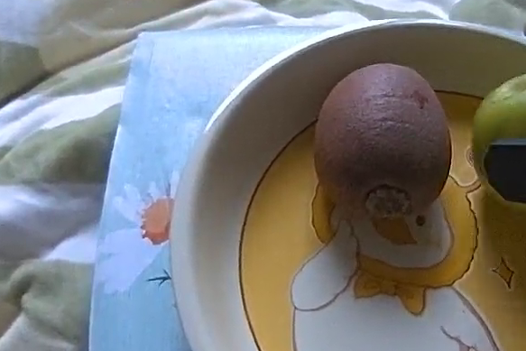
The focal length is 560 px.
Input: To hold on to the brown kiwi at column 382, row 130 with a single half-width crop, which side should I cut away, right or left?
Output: Left.
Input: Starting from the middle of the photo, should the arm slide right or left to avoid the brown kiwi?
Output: Left.
